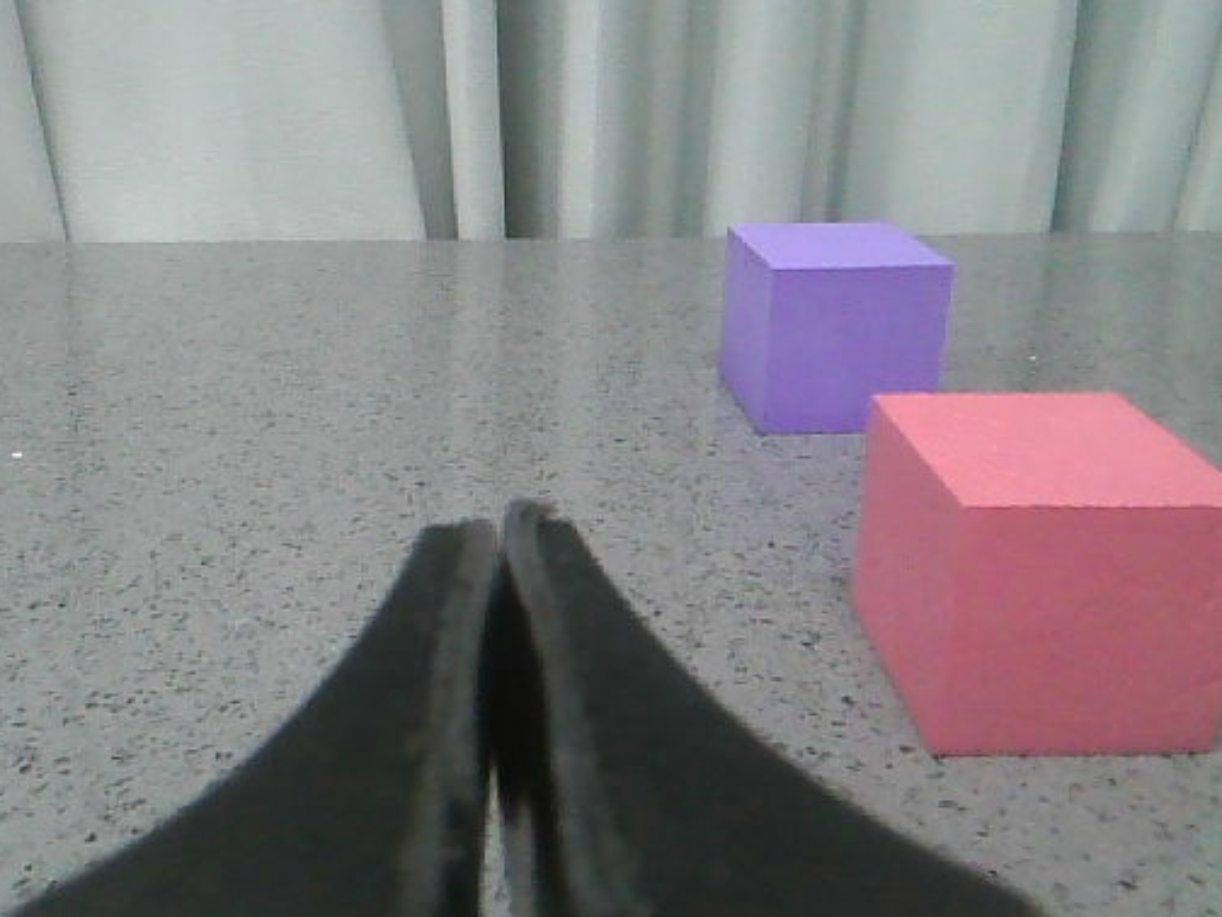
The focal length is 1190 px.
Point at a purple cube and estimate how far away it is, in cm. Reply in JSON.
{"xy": [835, 306], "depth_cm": 39.4}
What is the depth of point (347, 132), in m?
0.644
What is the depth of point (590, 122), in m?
0.657
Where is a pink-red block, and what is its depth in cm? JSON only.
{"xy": [1055, 571], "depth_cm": 23.9}
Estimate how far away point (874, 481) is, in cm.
28.9
